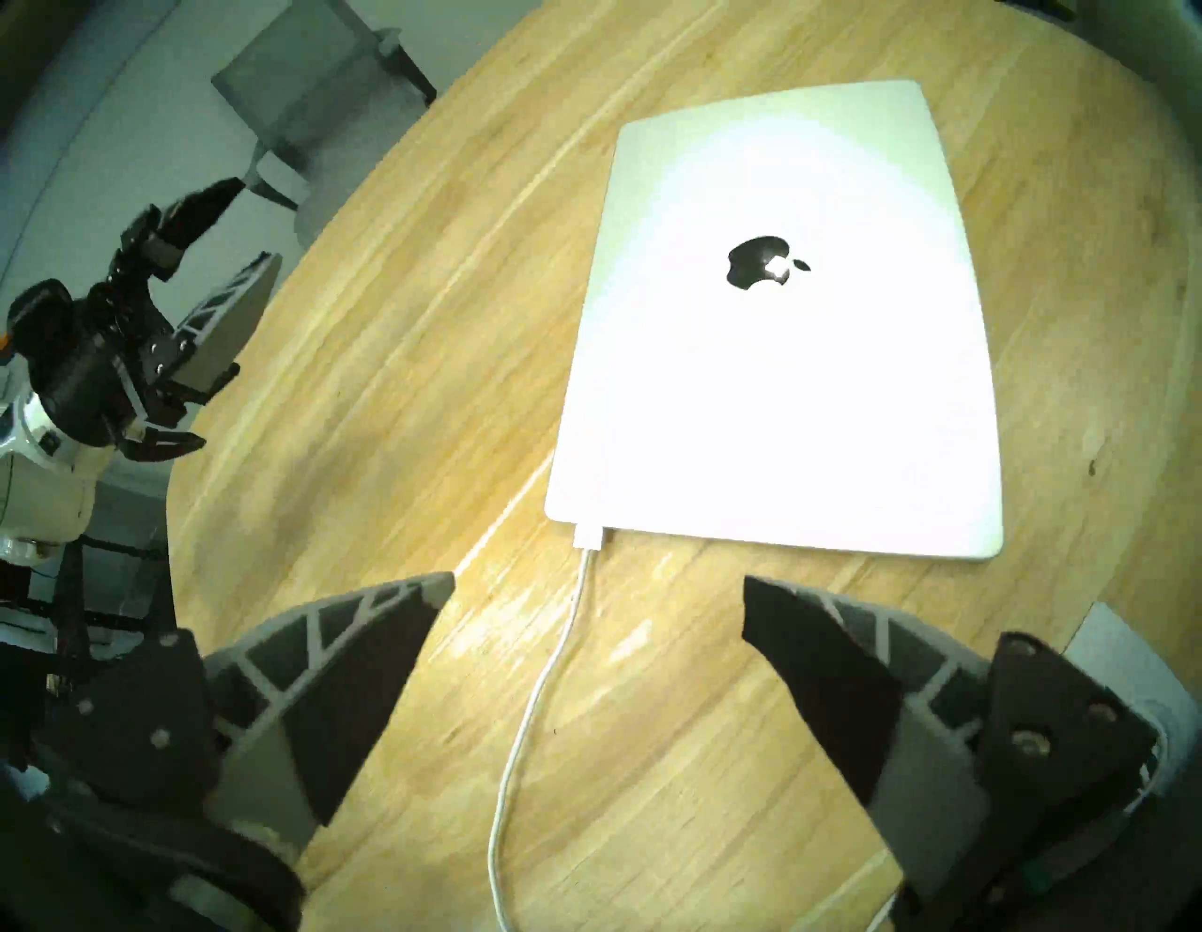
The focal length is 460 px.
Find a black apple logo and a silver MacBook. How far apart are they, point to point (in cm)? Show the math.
Black apple logo: at (757, 260), depth ≈ 25.1 cm
Silver MacBook: at (782, 380), depth ≈ 22.5 cm
Gap in the image plane ≈ 7.3 cm
Depth gap = 25.1 - 22.5 = 2.6 cm
Straight-line distance = √(gap in the image plane² + depth gap²) = √(7.3² + 2.6²) = 7.7 cm
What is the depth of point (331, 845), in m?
0.267
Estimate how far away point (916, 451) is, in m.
0.190
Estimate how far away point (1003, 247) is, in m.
0.210
